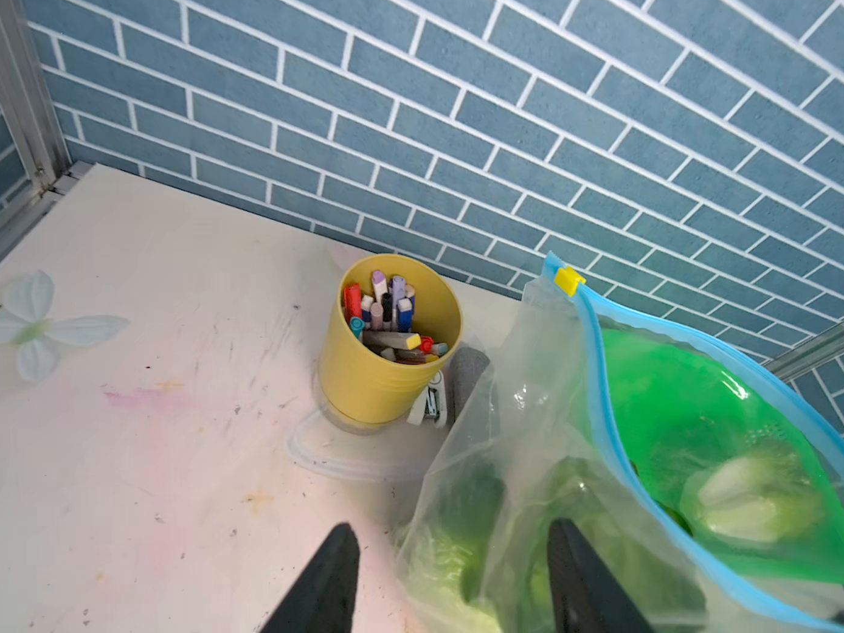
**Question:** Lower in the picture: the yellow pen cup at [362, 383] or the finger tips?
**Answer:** The finger tips

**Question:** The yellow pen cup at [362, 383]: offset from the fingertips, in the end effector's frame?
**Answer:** Left 7.8cm; down 13.6cm; forward 22.0cm

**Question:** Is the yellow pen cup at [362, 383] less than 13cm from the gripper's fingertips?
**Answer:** No

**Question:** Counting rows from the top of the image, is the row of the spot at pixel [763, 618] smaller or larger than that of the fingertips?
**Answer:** Larger

